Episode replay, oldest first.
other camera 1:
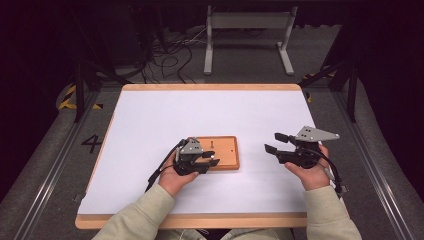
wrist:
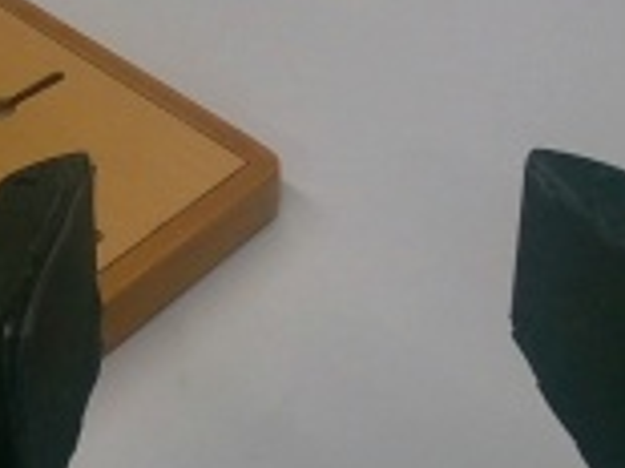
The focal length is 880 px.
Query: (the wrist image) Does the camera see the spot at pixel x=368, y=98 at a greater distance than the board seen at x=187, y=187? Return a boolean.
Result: True
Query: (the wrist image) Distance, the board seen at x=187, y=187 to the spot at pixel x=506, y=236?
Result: 9.7 cm
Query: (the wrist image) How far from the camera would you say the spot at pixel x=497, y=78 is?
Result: 32.3 cm
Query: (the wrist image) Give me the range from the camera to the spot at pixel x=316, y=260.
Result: 26.2 cm
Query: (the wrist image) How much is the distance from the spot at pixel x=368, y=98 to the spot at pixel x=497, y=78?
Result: 4.9 cm
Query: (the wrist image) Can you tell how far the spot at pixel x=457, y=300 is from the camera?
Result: 25.4 cm
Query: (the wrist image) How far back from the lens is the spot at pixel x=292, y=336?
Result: 24.3 cm
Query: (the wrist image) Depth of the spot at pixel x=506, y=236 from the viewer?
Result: 27.1 cm
